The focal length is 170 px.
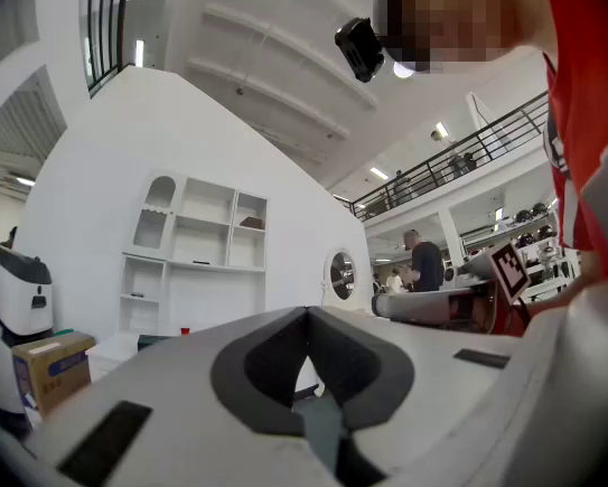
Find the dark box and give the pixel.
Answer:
(147, 340)

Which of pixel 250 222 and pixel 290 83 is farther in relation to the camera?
pixel 290 83

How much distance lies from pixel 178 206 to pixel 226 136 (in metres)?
1.132

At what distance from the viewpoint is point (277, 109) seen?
3.006 meters

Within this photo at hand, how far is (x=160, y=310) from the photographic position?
79.9 centimetres

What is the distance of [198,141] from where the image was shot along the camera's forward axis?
1356 mm

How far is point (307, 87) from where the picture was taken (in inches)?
102.19

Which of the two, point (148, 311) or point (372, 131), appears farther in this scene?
point (372, 131)

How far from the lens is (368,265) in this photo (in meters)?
2.446

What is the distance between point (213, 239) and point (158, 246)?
18.41 inches

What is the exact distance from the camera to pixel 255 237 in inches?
57.71

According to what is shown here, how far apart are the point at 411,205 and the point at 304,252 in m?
2.282

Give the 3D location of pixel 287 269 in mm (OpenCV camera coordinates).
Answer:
(-161, 251, 1624)

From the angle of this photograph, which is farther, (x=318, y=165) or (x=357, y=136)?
(x=318, y=165)

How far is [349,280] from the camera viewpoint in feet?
6.887

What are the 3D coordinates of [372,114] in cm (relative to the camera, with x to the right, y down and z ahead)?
(163.5, -294.0, 316.1)

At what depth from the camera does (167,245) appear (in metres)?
0.883

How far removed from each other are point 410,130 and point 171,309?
4.923 m
